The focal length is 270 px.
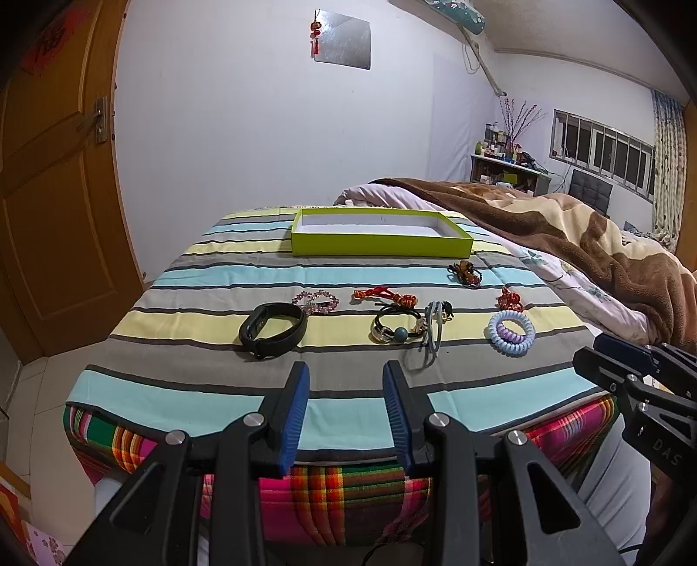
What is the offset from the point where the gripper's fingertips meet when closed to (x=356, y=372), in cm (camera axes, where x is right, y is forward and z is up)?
(1.0, 7.3, -2.2)

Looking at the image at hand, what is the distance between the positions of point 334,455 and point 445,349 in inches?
5.40

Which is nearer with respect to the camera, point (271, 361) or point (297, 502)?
point (297, 502)

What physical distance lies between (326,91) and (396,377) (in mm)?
1621

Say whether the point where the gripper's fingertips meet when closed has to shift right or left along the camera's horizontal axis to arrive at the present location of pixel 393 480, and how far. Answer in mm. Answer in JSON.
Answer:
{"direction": "right", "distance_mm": 30}

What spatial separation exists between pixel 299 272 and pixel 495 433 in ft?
0.917

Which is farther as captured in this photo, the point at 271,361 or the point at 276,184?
the point at 276,184

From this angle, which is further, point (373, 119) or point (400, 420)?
point (373, 119)

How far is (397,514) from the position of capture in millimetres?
125

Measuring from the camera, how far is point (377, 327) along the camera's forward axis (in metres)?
0.247

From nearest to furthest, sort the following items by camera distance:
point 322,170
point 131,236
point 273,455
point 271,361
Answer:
point 273,455 < point 271,361 < point 131,236 < point 322,170

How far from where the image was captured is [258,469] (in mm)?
63

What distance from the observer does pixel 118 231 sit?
715 millimetres

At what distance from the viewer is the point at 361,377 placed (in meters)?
0.199

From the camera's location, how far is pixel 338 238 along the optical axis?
14.37 inches

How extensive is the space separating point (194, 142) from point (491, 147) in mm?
2516

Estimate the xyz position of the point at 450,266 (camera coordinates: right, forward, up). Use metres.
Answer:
(0.151, 0.360, 0.046)

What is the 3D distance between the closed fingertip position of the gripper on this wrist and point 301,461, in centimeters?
6.7

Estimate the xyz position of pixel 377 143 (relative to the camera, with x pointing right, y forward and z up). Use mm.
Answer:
(218, 1532, 1018)

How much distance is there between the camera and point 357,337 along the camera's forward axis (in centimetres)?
23.9

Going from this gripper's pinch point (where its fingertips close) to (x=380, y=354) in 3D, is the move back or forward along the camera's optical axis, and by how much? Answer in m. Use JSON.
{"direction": "forward", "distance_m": 0.090}

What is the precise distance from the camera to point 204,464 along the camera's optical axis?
0.061m

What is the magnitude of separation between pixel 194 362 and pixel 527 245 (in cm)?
80.5

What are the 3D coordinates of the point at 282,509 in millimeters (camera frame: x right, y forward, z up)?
(-37, 121, -126)

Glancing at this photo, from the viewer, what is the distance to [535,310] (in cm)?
27.5

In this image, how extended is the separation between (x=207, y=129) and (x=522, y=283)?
1.376 metres

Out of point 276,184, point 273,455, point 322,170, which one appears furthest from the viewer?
point 322,170
